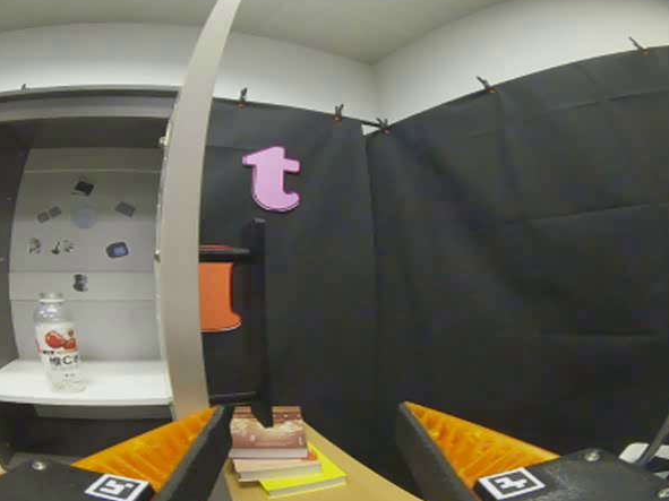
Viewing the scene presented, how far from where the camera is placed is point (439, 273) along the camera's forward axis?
116.0 cm

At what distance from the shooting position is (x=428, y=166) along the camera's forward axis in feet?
4.165

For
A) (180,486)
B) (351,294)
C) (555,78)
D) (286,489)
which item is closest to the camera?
(180,486)

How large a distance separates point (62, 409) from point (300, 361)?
2.500ft

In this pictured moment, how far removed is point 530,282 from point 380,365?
680 mm

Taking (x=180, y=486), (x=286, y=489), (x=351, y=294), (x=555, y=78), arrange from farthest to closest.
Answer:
(x=351, y=294) > (x=555, y=78) > (x=286, y=489) > (x=180, y=486)

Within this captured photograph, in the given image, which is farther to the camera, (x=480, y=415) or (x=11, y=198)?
(x=480, y=415)

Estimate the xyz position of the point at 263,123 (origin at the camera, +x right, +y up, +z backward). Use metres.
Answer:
(-0.243, 0.512, -1.184)

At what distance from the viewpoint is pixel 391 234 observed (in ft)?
4.483

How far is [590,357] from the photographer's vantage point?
2.376 feet

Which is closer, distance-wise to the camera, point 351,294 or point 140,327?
point 140,327

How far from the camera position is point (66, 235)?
70.7cm

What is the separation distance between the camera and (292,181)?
47.24 inches

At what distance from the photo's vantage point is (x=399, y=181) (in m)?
1.353

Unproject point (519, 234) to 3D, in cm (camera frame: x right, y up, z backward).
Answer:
(54.0, 6.0, -95.6)

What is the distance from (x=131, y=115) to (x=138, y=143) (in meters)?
0.187

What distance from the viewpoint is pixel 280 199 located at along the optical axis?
45.64 inches

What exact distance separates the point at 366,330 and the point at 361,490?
2.451 ft

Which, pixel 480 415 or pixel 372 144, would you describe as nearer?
pixel 480 415

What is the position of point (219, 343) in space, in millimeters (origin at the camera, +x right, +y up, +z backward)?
(-342, -312, -998)

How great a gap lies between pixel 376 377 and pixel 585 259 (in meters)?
0.902

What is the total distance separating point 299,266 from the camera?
1165 mm

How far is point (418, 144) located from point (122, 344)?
1254 mm
